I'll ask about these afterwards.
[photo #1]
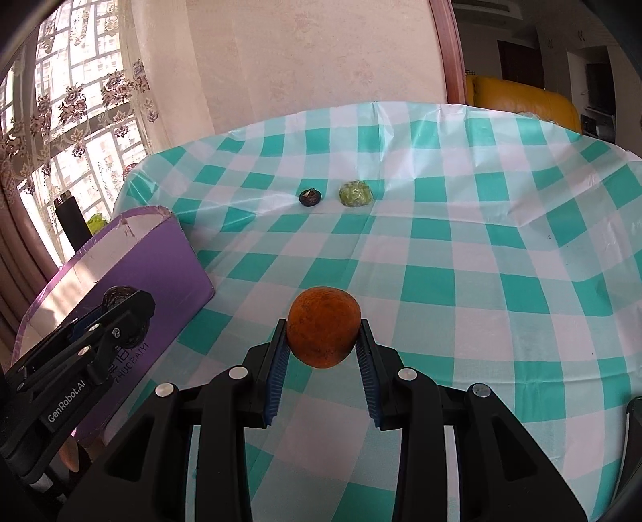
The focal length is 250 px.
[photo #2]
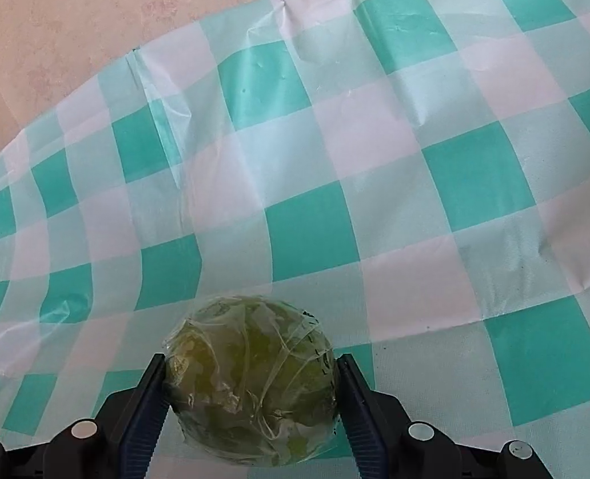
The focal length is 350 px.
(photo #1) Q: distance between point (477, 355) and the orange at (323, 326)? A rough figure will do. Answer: I get 6 inches.
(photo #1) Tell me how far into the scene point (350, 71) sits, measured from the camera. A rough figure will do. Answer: 26 inches from the camera.
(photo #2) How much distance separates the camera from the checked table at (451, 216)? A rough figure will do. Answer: About 7 inches from the camera.
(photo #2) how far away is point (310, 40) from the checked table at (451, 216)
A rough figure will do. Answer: Straight line: 6 inches.
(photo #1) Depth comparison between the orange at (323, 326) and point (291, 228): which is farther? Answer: Farther: point (291, 228)
